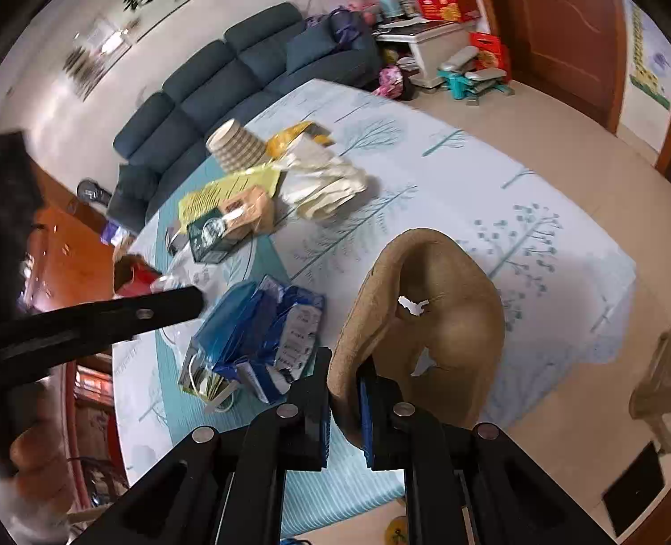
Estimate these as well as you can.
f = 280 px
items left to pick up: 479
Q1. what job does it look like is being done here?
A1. it looks like someone is clearing clutter and trash off a table.

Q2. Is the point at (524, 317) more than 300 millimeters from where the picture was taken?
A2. No.

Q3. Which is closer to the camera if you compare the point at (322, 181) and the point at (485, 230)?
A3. The point at (485, 230).

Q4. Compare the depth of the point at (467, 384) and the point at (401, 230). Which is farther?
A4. The point at (401, 230).

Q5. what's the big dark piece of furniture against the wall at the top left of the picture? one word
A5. sofa

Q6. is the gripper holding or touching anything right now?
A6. it looks like it's gripping the edge of a curved brown thing with holes in it.

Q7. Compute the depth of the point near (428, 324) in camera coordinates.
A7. 127 millimeters.

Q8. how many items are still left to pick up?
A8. 479 items

